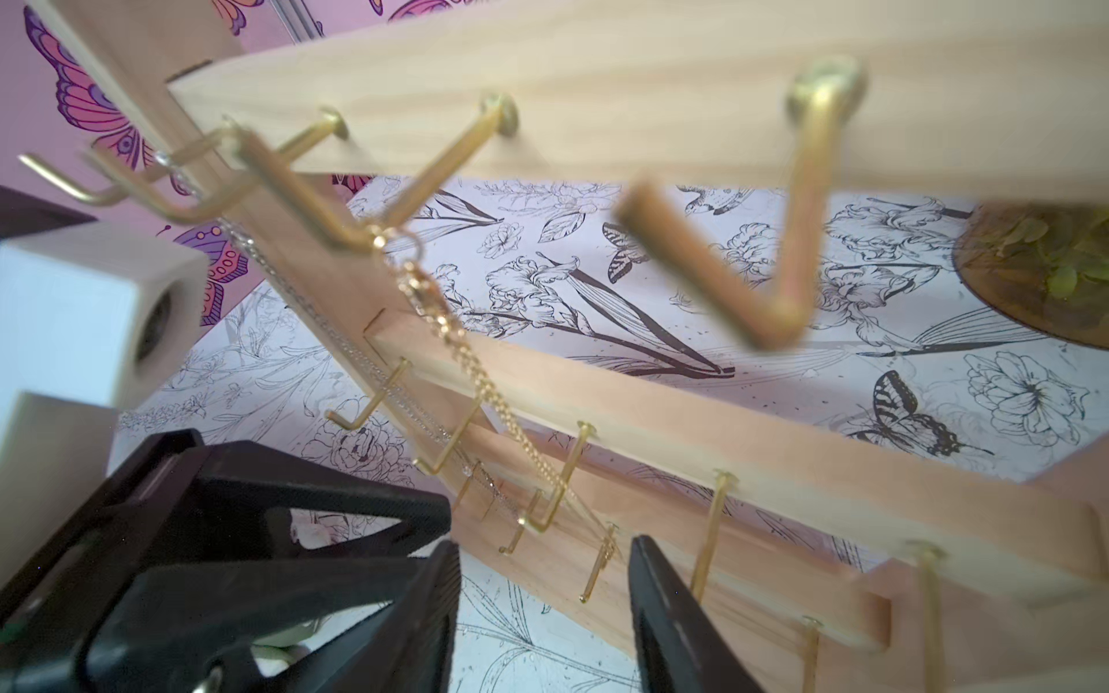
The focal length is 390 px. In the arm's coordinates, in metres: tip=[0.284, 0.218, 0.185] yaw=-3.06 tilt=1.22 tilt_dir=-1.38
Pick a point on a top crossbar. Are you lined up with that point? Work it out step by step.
Top crossbar: at (599, 91)
Where the gripper would land if lowered vertically: (628, 653)
Offset right in the picture ≈ 0.029 m (measured in the arm's xy plane; from this camera angle, the point appears left of the landing spot)
Offset up in the picture ≈ 0.041 m
Picture right, in the arm's axes = (cos(yaw), sin(yaw)) = (cos(-3.06), sin(-3.06)) = (-0.997, -0.082)
Picture up, in the arm's axes = (-sin(yaw), cos(yaw)) = (0.082, -0.997)
Move = offset right × picture right + offset up × picture up = 0.029 × (-0.997, -0.082) + 0.041 × (0.082, -0.997) = (-0.026, -0.043) m
Target = tip + move = (0.284, 0.218) + (-0.026, -0.043) = (0.258, 0.175) m
Length of the move = √((-0.026)² + (-0.043)²) = 0.050 m
Lined up (within 0.02 m)? 0.050 ≥ 0.02, so no
